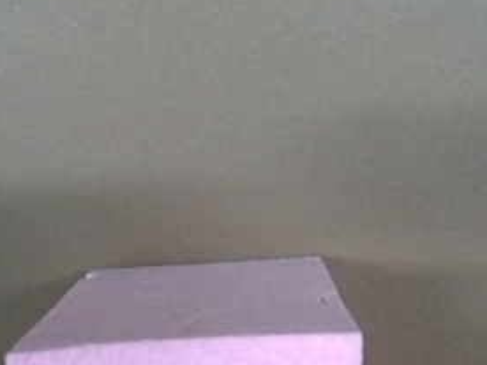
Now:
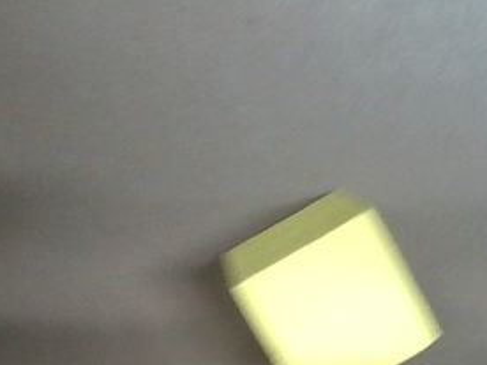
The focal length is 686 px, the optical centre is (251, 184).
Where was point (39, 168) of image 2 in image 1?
out of view
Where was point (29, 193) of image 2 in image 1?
out of view
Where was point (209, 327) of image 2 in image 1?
out of view
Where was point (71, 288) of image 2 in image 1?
out of view
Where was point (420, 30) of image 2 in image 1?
out of view
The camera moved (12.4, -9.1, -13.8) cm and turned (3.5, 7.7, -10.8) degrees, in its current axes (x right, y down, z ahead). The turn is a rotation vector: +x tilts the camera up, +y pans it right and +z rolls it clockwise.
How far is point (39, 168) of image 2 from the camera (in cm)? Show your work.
Same point in image 1: out of view, so can't triangulate
Estimated depth: about 30.4 cm
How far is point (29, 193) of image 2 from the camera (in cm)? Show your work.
Same point in image 1: out of view, so can't triangulate
Estimated depth: about 30.5 cm
